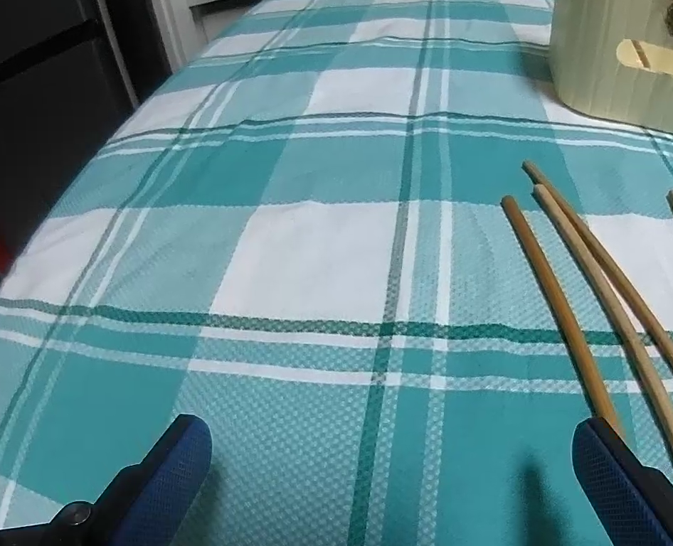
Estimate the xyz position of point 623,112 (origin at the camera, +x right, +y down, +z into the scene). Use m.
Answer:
(0.203, -0.121, 0.253)

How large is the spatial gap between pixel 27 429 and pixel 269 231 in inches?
6.23

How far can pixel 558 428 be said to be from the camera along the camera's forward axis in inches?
5.16

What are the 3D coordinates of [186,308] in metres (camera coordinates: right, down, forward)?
(-0.070, 0.016, 0.195)

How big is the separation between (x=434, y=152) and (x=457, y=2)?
39.4 cm

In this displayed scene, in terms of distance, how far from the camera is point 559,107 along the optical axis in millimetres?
278

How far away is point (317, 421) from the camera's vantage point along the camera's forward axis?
0.149m

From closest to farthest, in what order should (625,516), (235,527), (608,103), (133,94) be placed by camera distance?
(625,516)
(235,527)
(608,103)
(133,94)

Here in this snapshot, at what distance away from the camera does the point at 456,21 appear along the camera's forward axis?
1.410 ft

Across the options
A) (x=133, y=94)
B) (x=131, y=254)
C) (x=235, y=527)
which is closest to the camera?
(x=235, y=527)

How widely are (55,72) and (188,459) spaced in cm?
99.2

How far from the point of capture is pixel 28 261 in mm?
245

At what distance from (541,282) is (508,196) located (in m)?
0.056

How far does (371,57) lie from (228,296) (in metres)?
0.280

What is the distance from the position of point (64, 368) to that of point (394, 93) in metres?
0.281

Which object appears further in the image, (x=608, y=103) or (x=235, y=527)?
(x=608, y=103)

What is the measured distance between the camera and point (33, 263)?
242mm

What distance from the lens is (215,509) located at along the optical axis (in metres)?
0.130

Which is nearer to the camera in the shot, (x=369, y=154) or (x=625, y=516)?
(x=625, y=516)

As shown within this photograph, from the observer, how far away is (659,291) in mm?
160

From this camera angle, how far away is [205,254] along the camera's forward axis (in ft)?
0.715

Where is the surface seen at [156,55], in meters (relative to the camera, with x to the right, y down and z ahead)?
(-0.344, -0.406, 0.701)

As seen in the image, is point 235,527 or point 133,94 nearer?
point 235,527
